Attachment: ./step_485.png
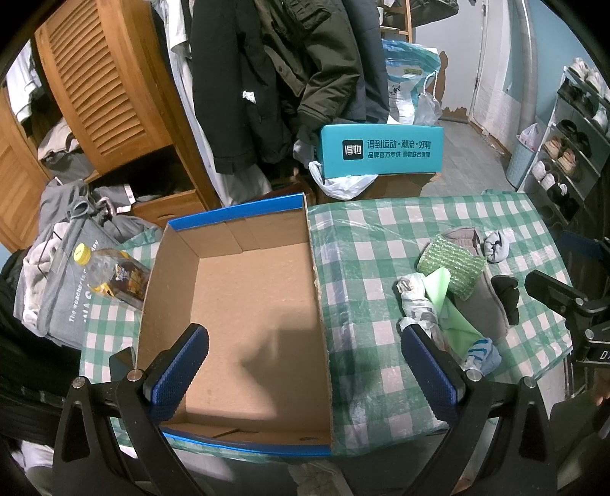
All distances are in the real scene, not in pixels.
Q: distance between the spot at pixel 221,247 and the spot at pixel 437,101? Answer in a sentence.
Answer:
The straight-line distance between the spot at pixel 221,247 and the spot at pixel 437,101 is 70.5 cm.
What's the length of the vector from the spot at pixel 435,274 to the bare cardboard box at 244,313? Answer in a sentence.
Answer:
The straight-line distance between the spot at pixel 435,274 and the bare cardboard box at 244,313 is 29.9 cm.
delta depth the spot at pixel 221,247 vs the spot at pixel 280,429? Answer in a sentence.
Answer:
Seen from the camera, the spot at pixel 221,247 lies further off than the spot at pixel 280,429 by about 14.3 cm.
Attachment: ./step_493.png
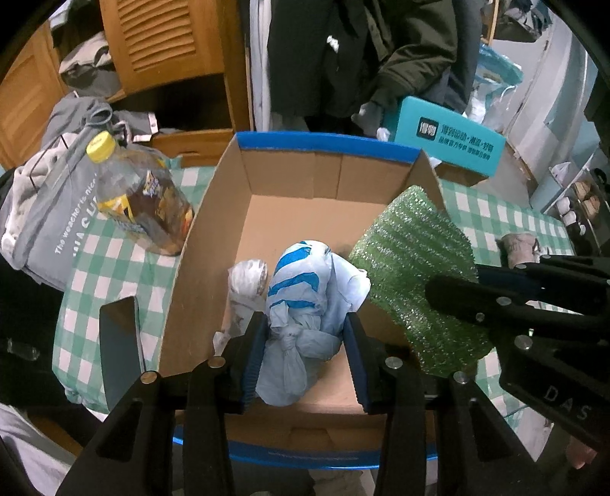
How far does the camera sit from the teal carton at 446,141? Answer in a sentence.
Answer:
Relative to the camera, the teal carton at 446,141 sits at a depth of 43.9 cm.
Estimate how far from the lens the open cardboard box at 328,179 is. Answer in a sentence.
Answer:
From where the picture was taken, the open cardboard box at 328,179 is about 29.8 cm away.
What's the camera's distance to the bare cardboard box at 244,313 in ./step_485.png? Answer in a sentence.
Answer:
The estimated depth of the bare cardboard box at 244,313 in ./step_485.png from the camera is 35.2 cm.
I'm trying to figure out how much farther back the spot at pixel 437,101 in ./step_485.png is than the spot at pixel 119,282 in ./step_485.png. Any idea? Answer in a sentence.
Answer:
Depth-wise, the spot at pixel 437,101 in ./step_485.png exceeds the spot at pixel 119,282 in ./step_485.png by 21.8 cm.
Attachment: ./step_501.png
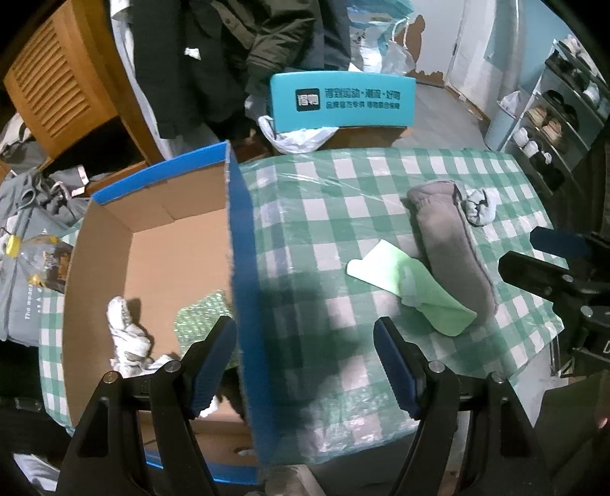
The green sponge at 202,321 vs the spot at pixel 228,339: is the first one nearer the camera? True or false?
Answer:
False
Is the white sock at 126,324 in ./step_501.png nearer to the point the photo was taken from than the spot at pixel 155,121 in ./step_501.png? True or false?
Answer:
True
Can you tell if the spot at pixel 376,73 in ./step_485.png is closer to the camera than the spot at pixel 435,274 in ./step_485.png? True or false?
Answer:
False
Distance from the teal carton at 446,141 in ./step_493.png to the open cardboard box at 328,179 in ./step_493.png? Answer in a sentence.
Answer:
Taking depth into account, the open cardboard box at 328,179 in ./step_493.png and the teal carton at 446,141 in ./step_493.png are 38.8 cm apart.
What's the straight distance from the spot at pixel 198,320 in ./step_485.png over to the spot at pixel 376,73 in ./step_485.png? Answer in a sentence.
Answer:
The spot at pixel 198,320 in ./step_485.png and the spot at pixel 376,73 in ./step_485.png sit about 63.5 cm from each other.
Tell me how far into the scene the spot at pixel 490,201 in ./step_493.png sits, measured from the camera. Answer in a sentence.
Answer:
From the lens, the spot at pixel 490,201 in ./step_493.png is about 34.8 cm away.
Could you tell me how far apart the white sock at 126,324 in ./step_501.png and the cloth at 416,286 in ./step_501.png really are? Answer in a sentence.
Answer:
The distance separating the white sock at 126,324 in ./step_501.png and the cloth at 416,286 in ./step_501.png is roughly 36.8 cm.
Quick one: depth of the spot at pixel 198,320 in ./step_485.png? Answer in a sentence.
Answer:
The range from the camera to the spot at pixel 198,320 in ./step_485.png is 35.2 cm.
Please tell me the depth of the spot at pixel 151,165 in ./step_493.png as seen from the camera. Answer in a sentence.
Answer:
The spot at pixel 151,165 in ./step_493.png appears at a camera distance of 19.2 cm.
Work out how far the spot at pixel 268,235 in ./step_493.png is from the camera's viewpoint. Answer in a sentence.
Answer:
The z-distance from the camera to the spot at pixel 268,235 in ./step_493.png is 30.6 cm.
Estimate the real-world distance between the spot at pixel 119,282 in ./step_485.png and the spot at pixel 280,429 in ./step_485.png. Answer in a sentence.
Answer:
The actual distance between the spot at pixel 119,282 in ./step_485.png and the spot at pixel 280,429 in ./step_485.png is close to 31.5 cm.
